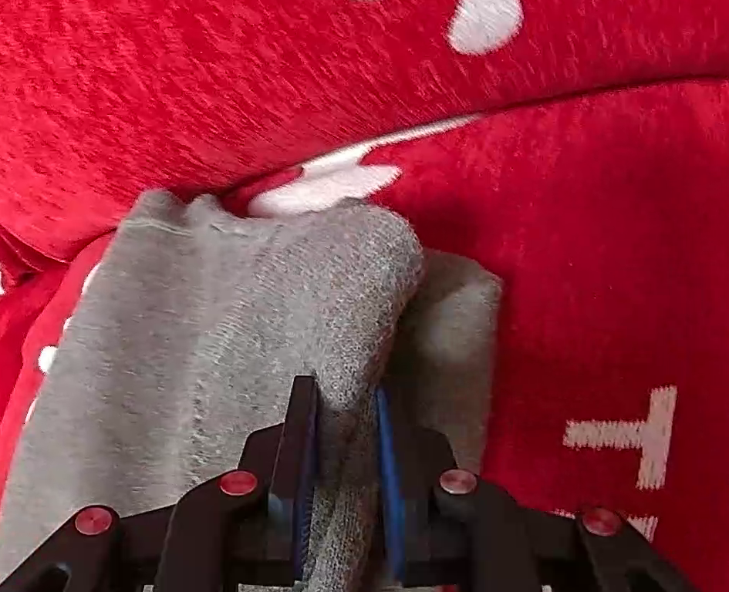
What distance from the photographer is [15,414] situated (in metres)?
0.362

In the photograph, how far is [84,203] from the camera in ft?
1.023

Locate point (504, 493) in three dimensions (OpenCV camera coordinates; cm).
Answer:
(2.4, 3.4, 7.5)

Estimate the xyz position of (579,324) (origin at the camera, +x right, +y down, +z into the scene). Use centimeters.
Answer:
(7.0, 1.0, 14.3)

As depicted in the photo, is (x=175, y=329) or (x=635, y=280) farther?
(x=175, y=329)

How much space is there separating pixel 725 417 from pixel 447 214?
0.134 m

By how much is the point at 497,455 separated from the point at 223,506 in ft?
0.304

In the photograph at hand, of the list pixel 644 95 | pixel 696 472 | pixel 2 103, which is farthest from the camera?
pixel 2 103

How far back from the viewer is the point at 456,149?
0.699 ft

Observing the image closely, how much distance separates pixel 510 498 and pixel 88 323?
20.0 centimetres

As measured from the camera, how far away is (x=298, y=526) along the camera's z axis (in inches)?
2.82

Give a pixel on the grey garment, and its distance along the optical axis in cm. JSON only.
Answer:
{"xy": [217, 348], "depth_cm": 16.1}

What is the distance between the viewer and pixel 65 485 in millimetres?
157

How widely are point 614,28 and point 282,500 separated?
0.175 m

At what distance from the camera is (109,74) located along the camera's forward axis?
191mm

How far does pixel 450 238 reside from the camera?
0.619 feet

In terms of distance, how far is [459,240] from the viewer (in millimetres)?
186

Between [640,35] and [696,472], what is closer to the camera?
[696,472]
